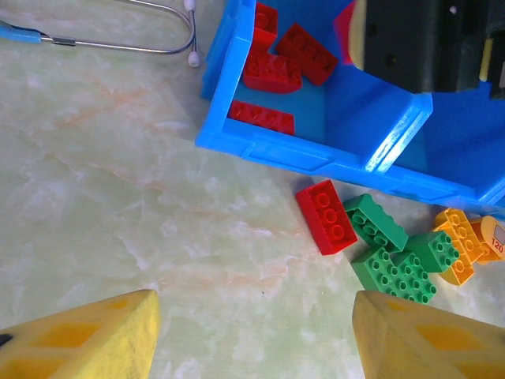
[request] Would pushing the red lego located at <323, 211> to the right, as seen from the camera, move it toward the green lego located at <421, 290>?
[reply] yes
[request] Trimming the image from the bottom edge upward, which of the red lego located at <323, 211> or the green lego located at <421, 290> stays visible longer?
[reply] the red lego
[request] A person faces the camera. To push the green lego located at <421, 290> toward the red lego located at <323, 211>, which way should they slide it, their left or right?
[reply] right
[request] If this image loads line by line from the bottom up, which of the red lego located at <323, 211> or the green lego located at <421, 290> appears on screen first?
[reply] the green lego
